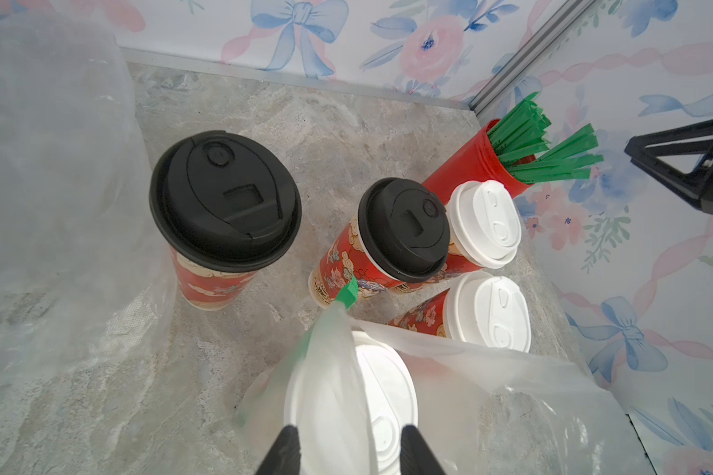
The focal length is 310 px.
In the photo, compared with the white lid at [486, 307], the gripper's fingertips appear lower.
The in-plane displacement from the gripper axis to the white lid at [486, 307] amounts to 0.108 m to the right and 0.054 m down.
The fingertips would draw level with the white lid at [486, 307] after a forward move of 0.145 m.
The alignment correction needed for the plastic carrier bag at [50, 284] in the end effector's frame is 0.264 m to the left and 0.046 m down.
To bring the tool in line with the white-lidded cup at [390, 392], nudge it right.
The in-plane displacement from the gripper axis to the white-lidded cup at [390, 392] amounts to 0.022 m to the right and 0.067 m down.
